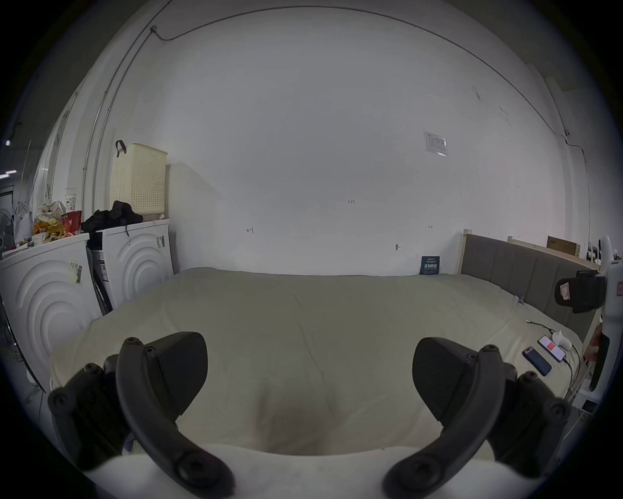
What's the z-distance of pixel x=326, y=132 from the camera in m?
about 1.031 m
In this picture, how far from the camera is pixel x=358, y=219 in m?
about 1.142 m
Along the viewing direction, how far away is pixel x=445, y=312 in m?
about 0.623 m
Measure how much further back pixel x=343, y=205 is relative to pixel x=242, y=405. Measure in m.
about 0.857 m
